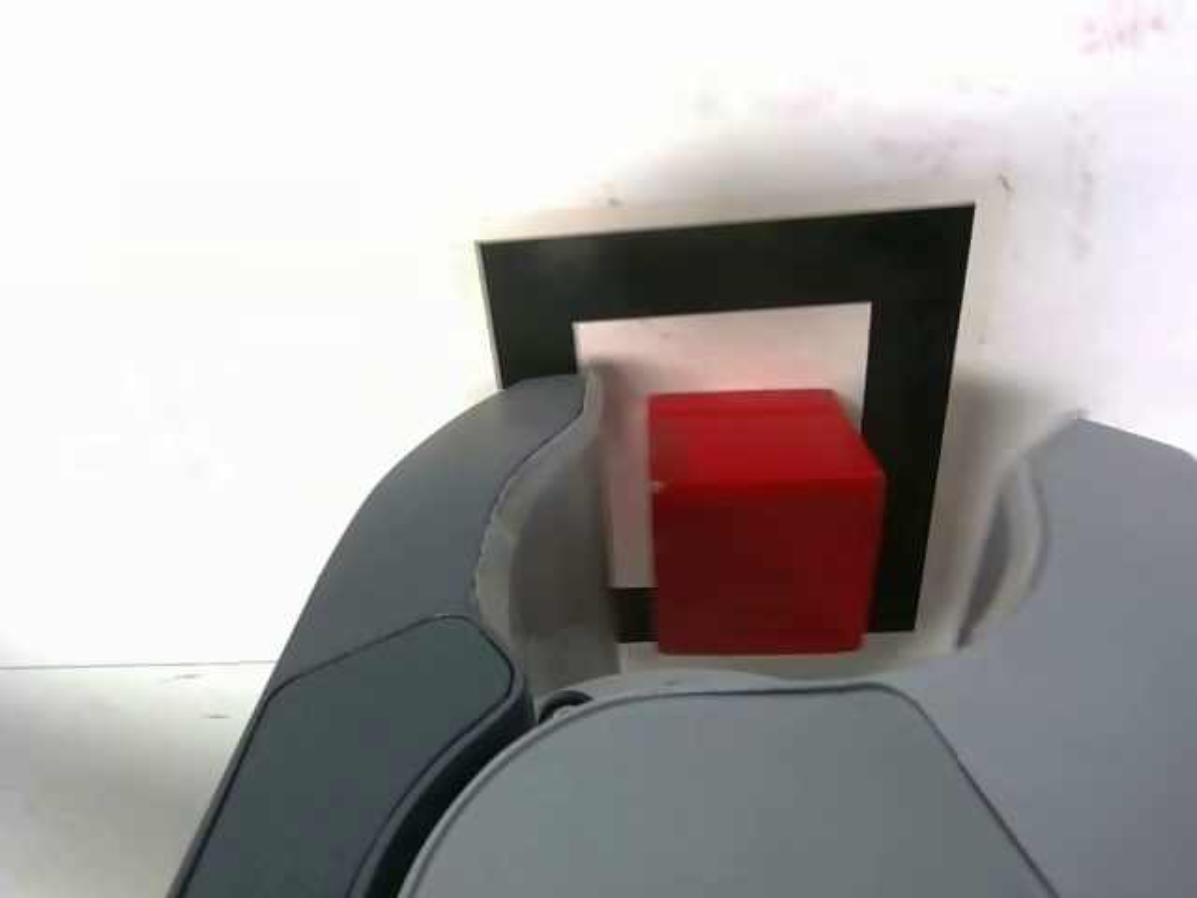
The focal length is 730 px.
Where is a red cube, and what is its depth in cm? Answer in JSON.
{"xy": [767, 481], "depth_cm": 12.3}
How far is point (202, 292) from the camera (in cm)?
15.6
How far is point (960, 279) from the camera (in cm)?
14.7
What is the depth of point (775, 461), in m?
0.128
